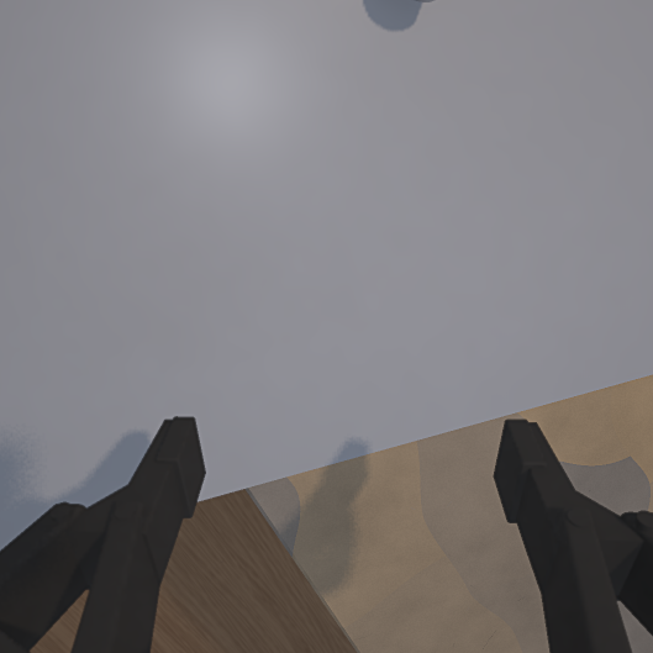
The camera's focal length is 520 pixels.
The distance between the lens and the spot at <235, 190> is 0.175 m.
The range from the camera to the spot at <359, 412> is 0.219 m.
The spot at <526, 341> lies at a distance from the spot at <359, 412> of about 0.080 m.
